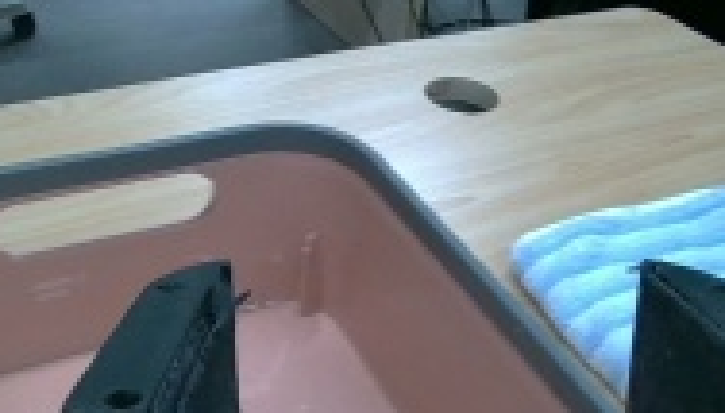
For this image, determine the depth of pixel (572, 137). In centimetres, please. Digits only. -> 52.6
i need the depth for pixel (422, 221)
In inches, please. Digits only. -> 11.3
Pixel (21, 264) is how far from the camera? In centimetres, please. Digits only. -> 30.5
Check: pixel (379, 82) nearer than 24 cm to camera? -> No.
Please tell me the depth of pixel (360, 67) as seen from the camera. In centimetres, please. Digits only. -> 57.8
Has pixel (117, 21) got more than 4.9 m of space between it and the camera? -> No.
